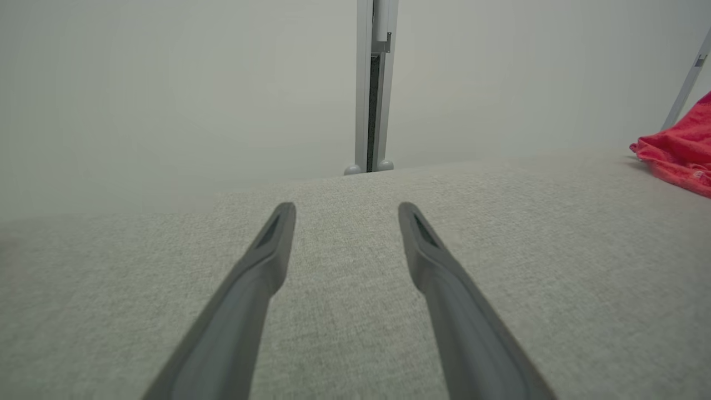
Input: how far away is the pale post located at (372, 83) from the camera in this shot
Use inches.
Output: That's 22.3 in.
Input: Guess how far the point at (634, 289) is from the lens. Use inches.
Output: It's 5.5 in away.
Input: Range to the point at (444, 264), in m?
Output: Looks like 0.075 m.
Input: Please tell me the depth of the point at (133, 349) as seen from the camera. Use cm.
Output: Its depth is about 11.3 cm.
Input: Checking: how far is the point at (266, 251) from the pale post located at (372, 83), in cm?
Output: Straight line: 54.9 cm.
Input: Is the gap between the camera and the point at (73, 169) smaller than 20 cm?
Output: No.
